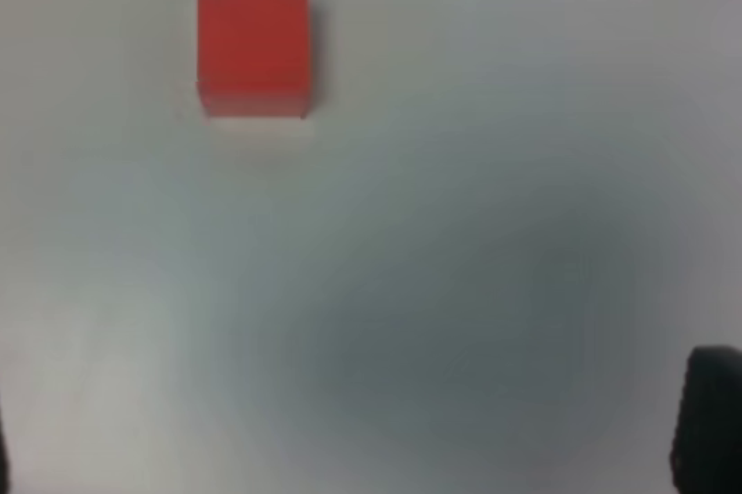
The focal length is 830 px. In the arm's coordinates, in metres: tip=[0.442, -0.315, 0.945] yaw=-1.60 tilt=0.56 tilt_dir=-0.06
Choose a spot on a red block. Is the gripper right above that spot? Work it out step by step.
Red block: pixel (254, 49)
Where the gripper would land: (301, 366)
Offset right in the image ≈ -0.015 m
Offset up in the image ≈ 0.103 m
Image right, in the arm's axes = (cos(yaw), sin(yaw)) = (cos(-1.60), sin(-1.60)) = (-0.029, -1.000)
Image up, in the arm's axes = (-sin(yaw), cos(yaw)) = (1.000, -0.029)
Move = offset right × image right + offset up × image up = -0.015 × (-0.029, -1.000) + 0.103 × (1.000, -0.029) = (0.103, 0.012) m
Target = tip + move = (0.442, -0.315) + (0.103, 0.012) = (0.545, -0.303) m
Distance to move = √(0.103² + 0.012²) = 0.104 m
Lined up (within 0.02 m)? 0.104 ≥ 0.02, so no
